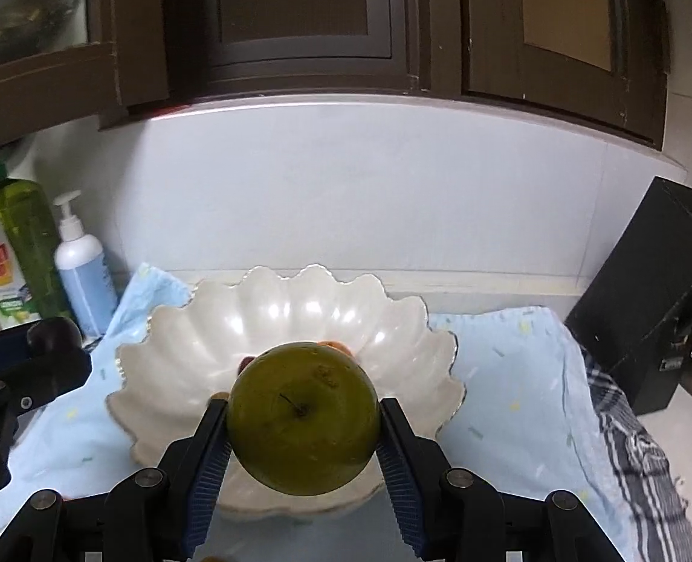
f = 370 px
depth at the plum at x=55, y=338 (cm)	11.9
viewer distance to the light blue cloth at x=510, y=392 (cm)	33.2
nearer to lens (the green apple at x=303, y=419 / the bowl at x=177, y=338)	green apple
